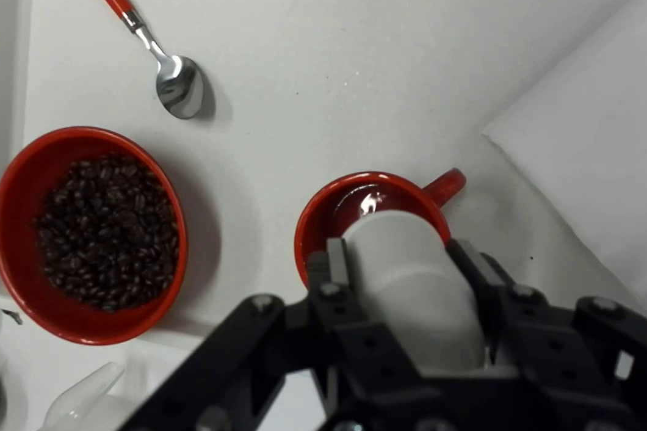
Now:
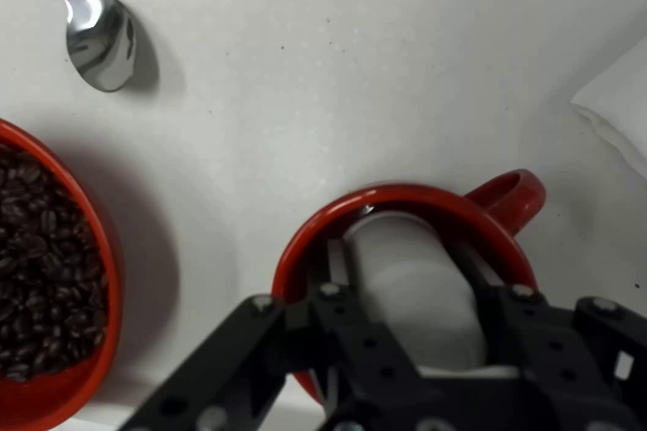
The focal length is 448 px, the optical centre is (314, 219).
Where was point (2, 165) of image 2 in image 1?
[111, 165]
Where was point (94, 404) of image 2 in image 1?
[158, 330]
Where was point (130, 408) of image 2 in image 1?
[182, 335]
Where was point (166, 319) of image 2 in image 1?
[210, 276]
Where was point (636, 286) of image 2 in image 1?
[531, 258]
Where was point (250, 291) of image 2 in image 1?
[269, 257]
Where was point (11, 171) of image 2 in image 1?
[117, 169]
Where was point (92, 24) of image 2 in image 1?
[175, 76]
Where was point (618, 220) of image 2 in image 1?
[518, 213]
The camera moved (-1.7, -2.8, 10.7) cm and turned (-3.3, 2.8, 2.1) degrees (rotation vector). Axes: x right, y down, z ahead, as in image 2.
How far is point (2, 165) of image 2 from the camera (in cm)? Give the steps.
Same point in image 1: (111, 165)
Lens distortion: small
Without the rotation = (111, 165) rotated by (3.3, -2.8, -2.1) degrees = (80, 145)
Disparity in x = 80 - 2 = 78 px
Pixels from centre = 80 - 314 = -234 px
Depth = (focal length * move right - pixels from centre * move ahead) / disparity = (448 * (-1.7) - (-234) * 10.7) / 78 = (-761.6 - (-2503.8)) / 78 = 1742.2 / 78 = 22.3 cm
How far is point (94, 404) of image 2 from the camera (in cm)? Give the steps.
Same point in image 1: (158, 330)
Lens distortion: small
Without the rotation = (158, 330) rotated by (3.3, -2.8, -2.1) degrees = (139, 311)
Disparity in y = 311 - 404 = -93 px
Pixels from centre = 311 - 219 = 92 px
Depth = (focal length * move down - pixels from centre * move ahead) / disparity = (448 * (-2.8) - 92 * 10.7) / (-93) = (-1254.4 - 984.4) / (-93) = -2238.8 / (-93) = 24.1 cm
